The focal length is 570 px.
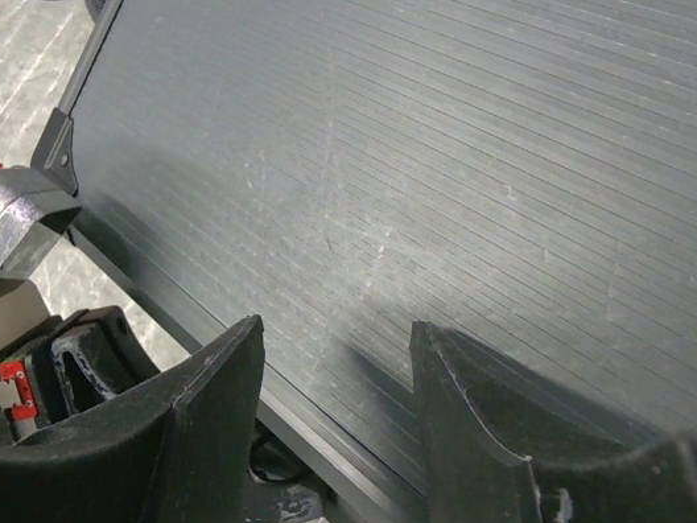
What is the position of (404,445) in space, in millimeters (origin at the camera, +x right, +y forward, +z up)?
(15, 149, -48)

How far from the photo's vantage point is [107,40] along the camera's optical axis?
227 millimetres

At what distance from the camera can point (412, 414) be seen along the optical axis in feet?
0.49

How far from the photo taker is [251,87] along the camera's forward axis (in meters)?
0.18

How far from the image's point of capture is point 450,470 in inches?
3.39

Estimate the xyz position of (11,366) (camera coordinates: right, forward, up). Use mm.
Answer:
(-107, 183, -33)

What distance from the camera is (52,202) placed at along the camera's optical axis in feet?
0.63

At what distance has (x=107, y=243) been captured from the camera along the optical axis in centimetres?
21.6

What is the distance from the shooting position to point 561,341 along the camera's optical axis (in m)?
0.13

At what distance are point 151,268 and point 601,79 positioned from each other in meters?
0.15

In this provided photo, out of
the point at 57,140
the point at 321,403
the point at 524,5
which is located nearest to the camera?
the point at 524,5

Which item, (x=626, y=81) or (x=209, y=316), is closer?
(x=626, y=81)

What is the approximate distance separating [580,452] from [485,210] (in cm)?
8.5

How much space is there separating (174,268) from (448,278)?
0.10 meters

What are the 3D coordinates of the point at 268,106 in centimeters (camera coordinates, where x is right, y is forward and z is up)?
(-2.5, 18.0, 4.9)

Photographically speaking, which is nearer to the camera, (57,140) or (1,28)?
(57,140)

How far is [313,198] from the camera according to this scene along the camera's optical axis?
0.17m

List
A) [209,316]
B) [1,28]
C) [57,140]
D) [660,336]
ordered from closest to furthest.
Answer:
1. [660,336]
2. [209,316]
3. [57,140]
4. [1,28]

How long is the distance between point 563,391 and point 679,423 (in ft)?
0.08

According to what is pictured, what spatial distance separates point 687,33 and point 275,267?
12.1cm

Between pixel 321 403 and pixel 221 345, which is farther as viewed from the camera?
pixel 321 403

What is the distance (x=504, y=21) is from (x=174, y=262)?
0.13m

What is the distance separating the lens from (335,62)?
0.553 feet
